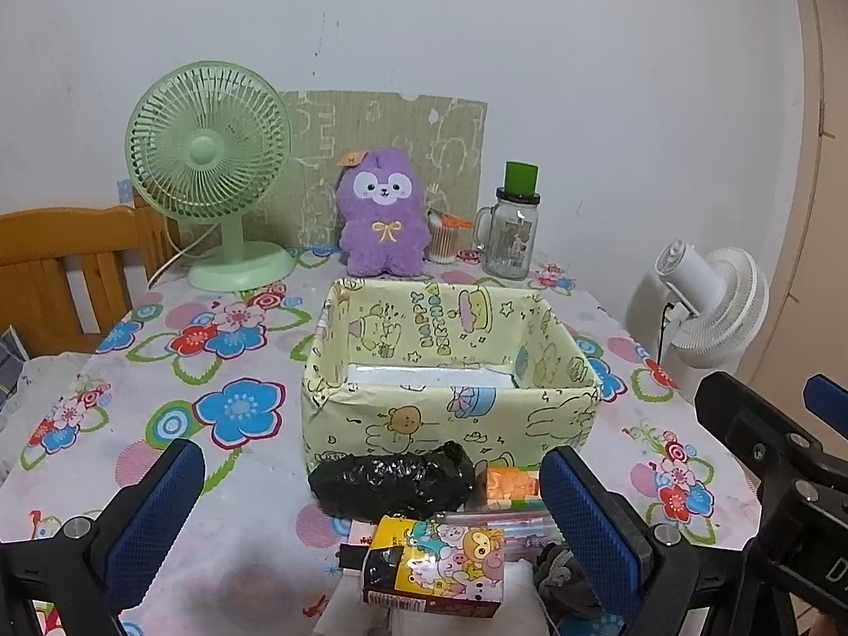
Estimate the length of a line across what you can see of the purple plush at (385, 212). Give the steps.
True span ~ 13.0 cm
Edges: (341, 216), (424, 210)
Span in pixels = sqrt((424 - 341)**2 + (216 - 210)**2) = 83 px
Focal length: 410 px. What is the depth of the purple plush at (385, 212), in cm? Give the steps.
Depth = focal length * true span / span in pixels = 410 * 13.0 / 83 = 64.2 cm
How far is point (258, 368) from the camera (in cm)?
40.3
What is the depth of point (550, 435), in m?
0.246
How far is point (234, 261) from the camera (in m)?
0.597
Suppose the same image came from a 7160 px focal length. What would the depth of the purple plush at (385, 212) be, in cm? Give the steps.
Depth = focal length * true span / span in pixels = 7160 * 13.0 / 83 = 1121.4 cm
